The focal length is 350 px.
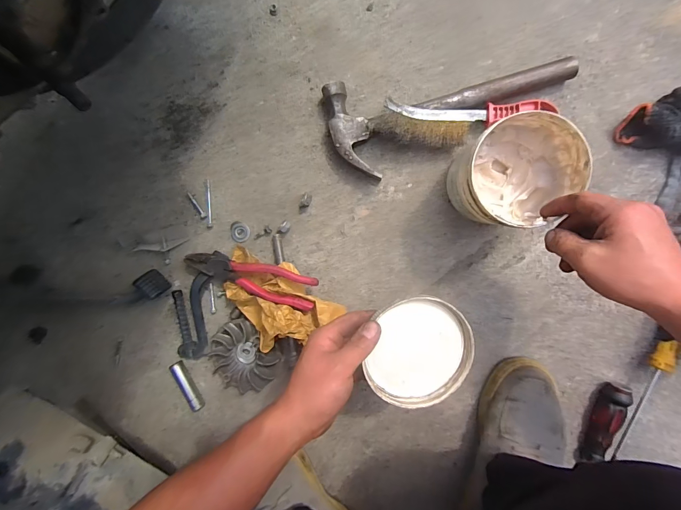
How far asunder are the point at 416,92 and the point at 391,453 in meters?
0.529

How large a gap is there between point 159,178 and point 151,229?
0.078 meters

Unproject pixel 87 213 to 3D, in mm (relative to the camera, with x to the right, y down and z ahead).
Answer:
(-386, -63, 511)

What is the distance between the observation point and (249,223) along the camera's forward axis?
515 mm

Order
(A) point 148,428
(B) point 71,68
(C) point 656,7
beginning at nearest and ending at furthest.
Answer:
(B) point 71,68
(C) point 656,7
(A) point 148,428

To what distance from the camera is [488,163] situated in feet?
1.413

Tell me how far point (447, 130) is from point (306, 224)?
231 mm

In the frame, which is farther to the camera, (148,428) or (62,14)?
(148,428)

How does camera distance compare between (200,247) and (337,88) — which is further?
(200,247)

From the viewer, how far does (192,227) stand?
516mm

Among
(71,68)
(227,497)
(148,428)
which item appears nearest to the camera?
(227,497)

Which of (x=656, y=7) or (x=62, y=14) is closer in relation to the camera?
(x=62, y=14)

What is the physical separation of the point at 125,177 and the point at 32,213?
0.138 metres

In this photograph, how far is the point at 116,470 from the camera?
0.399 meters

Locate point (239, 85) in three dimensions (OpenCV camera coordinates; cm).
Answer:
(-15.0, -24.9, 49.6)

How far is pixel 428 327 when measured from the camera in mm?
392

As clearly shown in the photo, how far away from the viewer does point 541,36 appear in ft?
1.518

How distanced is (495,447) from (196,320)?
44.5 cm

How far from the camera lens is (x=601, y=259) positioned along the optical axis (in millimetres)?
304

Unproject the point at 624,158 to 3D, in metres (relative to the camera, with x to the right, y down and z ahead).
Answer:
(0.373, -0.128, 0.469)

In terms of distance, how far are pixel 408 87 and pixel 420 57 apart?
0.043 metres

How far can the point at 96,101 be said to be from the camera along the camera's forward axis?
475 millimetres

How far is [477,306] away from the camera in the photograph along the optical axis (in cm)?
49.7
